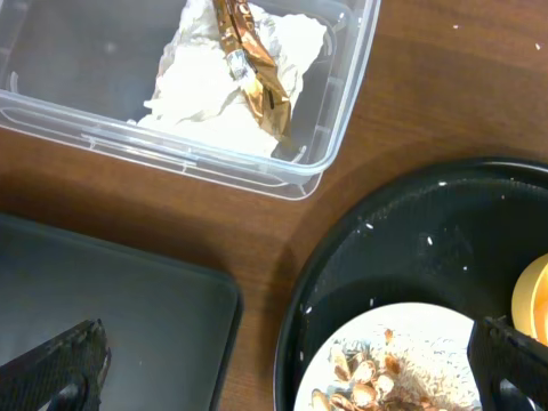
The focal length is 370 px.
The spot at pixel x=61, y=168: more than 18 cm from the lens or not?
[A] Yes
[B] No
[A] Yes
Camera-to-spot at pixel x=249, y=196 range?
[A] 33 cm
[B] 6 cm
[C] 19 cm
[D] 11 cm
[A] 33 cm
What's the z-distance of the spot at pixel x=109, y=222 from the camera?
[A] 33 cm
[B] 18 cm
[A] 33 cm
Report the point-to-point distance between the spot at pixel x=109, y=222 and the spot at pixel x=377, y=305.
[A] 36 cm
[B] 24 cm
[B] 24 cm
